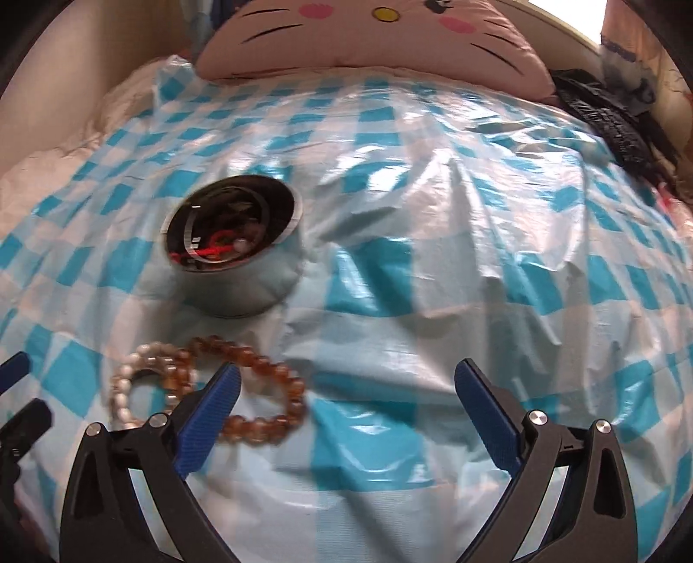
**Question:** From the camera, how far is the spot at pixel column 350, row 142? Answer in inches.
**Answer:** around 11.2 inches

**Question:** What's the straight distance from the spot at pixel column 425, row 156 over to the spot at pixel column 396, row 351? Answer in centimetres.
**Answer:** around 19.4 centimetres

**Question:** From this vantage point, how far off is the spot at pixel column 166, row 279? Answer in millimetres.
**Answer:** around 176 millimetres

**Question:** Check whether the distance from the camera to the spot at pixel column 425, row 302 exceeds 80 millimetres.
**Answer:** yep

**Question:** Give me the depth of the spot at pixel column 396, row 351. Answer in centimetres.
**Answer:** around 14.1 centimetres

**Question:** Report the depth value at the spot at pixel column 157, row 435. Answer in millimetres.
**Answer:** around 54 millimetres

